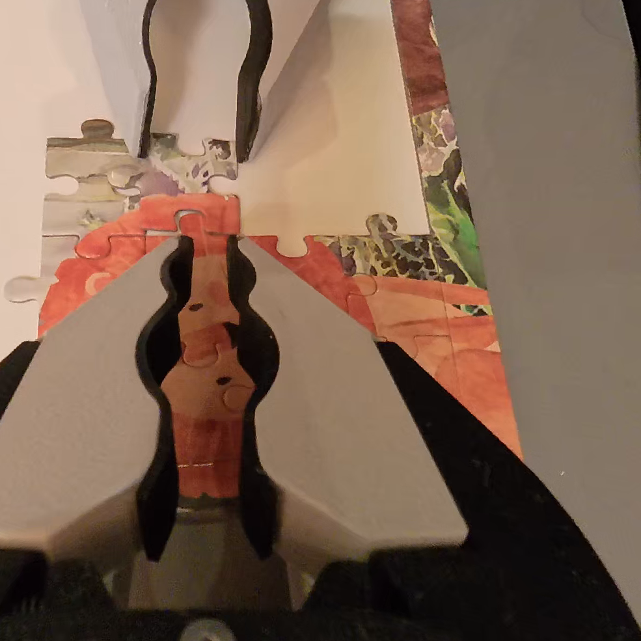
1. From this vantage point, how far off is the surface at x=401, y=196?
18.5cm
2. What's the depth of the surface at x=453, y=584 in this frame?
6.5cm
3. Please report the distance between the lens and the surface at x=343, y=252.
17.4cm
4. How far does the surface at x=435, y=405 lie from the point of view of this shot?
8.9cm
